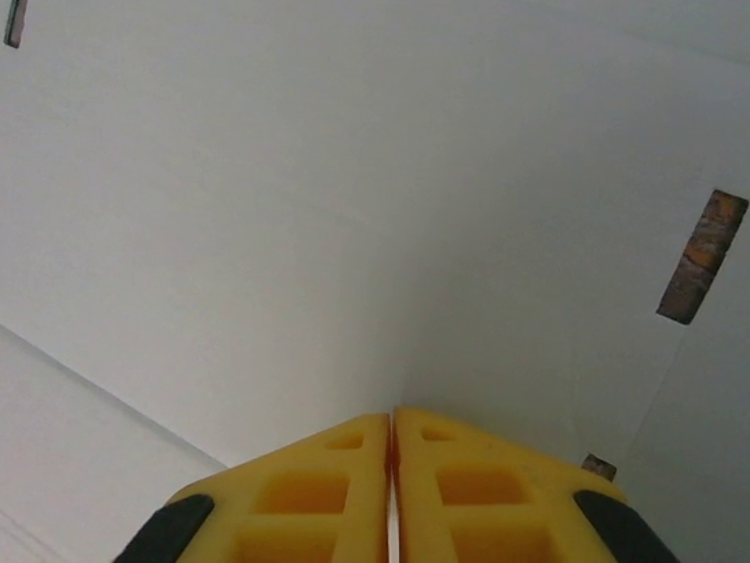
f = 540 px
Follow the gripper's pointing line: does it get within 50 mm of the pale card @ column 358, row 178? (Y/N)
Y
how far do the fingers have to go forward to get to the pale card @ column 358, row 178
24 mm
